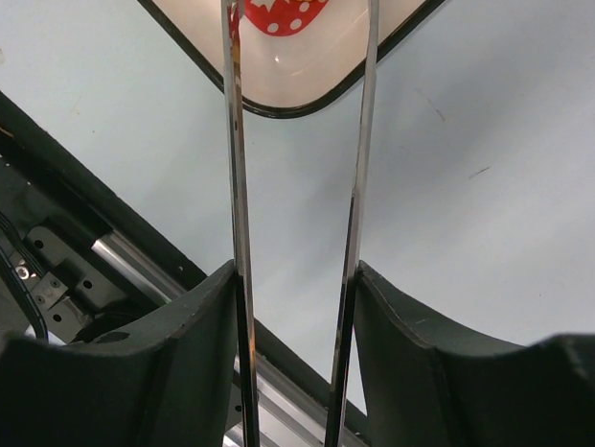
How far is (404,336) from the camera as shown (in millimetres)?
75

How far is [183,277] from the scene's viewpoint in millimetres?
269

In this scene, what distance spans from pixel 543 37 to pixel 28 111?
11.65 inches

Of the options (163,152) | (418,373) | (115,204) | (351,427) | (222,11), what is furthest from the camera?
(351,427)

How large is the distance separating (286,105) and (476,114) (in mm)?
106

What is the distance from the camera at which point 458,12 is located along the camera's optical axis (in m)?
0.191

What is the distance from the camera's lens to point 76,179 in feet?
0.835

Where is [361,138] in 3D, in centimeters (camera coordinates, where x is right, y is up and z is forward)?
(3.7, 4.9, 21.7)

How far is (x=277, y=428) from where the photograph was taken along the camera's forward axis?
0.965 ft

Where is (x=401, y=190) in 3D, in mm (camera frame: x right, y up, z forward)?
(63, 20, 225)

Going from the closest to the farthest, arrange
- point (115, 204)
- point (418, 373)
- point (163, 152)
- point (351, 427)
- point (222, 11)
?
point (418, 373)
point (222, 11)
point (163, 152)
point (115, 204)
point (351, 427)

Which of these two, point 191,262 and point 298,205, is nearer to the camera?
point 298,205

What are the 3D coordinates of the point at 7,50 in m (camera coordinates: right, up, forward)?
(-0.169, 0.101, 0.217)

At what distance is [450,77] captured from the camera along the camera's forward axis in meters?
0.202

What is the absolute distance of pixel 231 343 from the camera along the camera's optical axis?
124mm

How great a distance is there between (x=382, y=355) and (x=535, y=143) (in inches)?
7.11

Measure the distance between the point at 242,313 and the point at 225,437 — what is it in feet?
0.689

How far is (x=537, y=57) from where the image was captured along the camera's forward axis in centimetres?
19.5

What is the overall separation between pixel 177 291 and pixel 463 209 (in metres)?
0.199

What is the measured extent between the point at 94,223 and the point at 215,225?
87 millimetres

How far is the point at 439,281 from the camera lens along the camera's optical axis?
0.243m

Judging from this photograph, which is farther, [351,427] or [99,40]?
[351,427]
